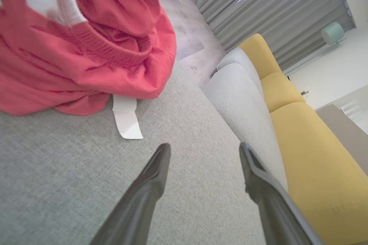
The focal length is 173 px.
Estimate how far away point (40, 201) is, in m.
0.103
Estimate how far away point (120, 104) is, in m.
0.172
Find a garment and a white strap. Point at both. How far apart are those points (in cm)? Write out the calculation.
Garment: pixel (66, 52), depth ≈ 10.5 cm
White strap: pixel (128, 117), depth ≈ 17.8 cm
Gap across the image ≈ 3.6 cm
Depth gap = 17.8 - 10.5 = 7.3 cm
Total distance = √(gap across the image² + depth gap²) = √(3.6² + 7.3²) = 8.1 cm
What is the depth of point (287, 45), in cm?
312.5
